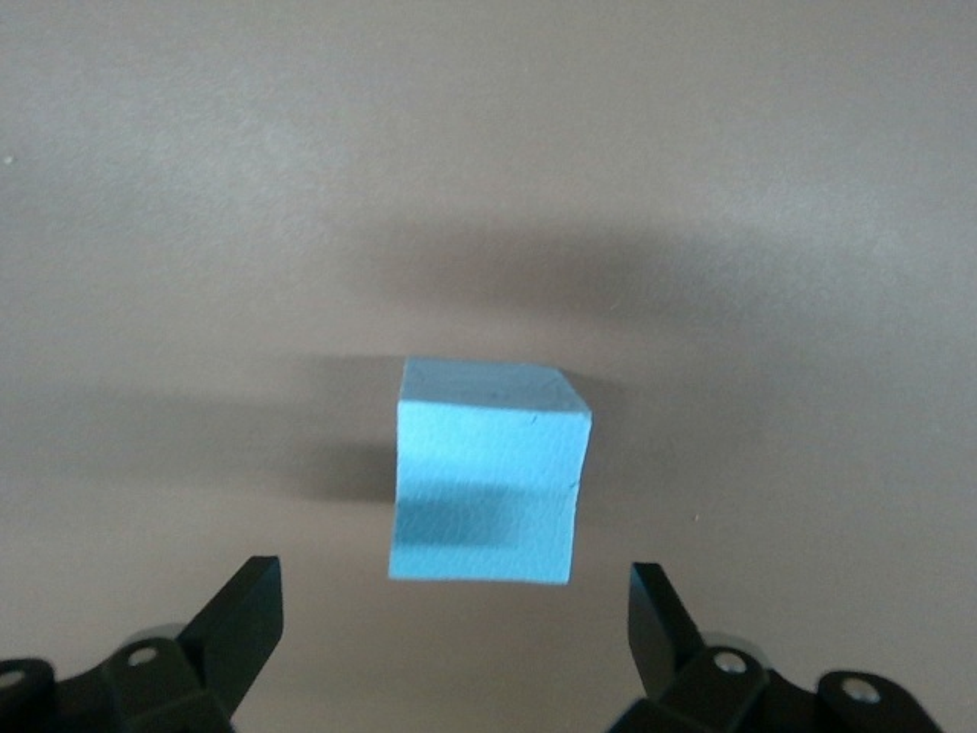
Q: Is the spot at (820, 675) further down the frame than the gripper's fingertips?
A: yes
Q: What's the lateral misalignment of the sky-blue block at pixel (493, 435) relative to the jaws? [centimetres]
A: 1.0 to the right
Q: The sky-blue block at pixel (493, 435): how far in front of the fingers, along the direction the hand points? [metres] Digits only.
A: 0.018
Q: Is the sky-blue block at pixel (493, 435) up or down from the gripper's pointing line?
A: up
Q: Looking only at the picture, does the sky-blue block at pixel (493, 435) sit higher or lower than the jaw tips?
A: higher
